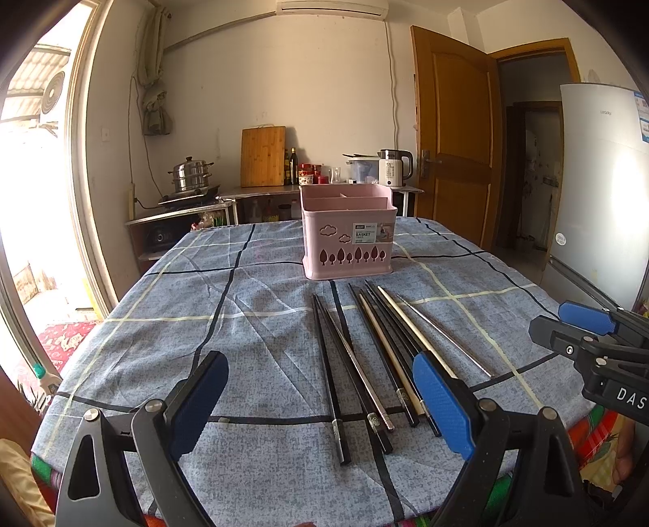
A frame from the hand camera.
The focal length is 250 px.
- Between the surface at (x=489, y=170) and the surface at (x=445, y=343), what's the distance?
- 72.9 in
- I'd like the distance from the camera to the surface at (x=123, y=227).
- 44.9 in
- Checking: how far is the surface at (x=201, y=202) from my camera right now?
- 50.2 in
- Report the depth value at the surface at (x=419, y=251).
- 19.1 in
- Find the depth of the surface at (x=371, y=187).
- 17.1 in
